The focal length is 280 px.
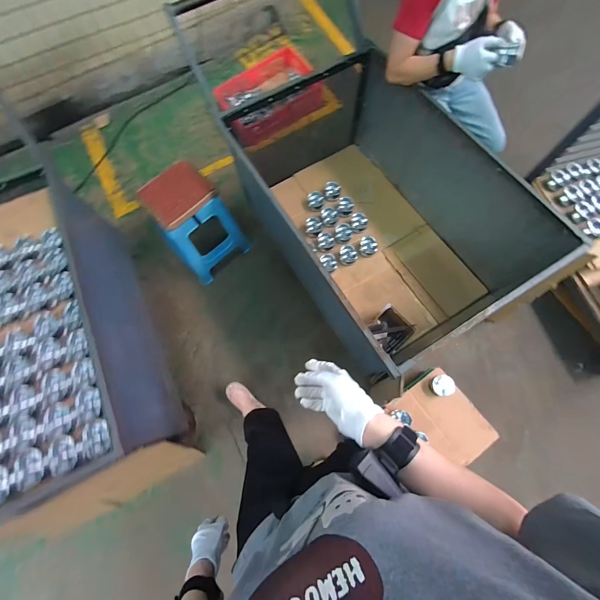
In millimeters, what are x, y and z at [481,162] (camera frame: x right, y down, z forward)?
(659, -501, 1024)

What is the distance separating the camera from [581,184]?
1276 millimetres

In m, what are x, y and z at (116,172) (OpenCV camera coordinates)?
(-1.188, -0.827, 1.827)

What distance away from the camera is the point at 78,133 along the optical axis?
1.941m

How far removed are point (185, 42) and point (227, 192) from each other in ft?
3.143

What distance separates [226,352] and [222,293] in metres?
0.325

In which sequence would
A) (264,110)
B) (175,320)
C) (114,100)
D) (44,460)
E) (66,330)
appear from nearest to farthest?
(44,460) → (66,330) → (175,320) → (264,110) → (114,100)

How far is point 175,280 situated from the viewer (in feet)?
4.991

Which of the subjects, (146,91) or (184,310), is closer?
(184,310)

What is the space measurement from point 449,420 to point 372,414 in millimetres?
988

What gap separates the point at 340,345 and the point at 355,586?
1184 mm

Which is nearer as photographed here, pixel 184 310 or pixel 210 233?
pixel 210 233

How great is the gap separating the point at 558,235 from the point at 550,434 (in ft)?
3.041

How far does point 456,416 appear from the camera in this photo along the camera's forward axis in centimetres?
116.6

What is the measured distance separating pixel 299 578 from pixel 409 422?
3.549 feet

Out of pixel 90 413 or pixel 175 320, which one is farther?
pixel 175 320

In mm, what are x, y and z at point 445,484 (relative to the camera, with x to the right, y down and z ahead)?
(177, 225, 344)

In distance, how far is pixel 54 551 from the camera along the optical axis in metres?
1.167

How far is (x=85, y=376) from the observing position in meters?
0.845

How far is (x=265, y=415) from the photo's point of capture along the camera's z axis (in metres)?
1.112

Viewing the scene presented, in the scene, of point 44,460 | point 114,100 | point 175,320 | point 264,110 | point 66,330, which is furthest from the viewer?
point 114,100

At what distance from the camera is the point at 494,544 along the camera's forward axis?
21.0 cm

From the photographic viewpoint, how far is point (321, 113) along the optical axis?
1.762 m
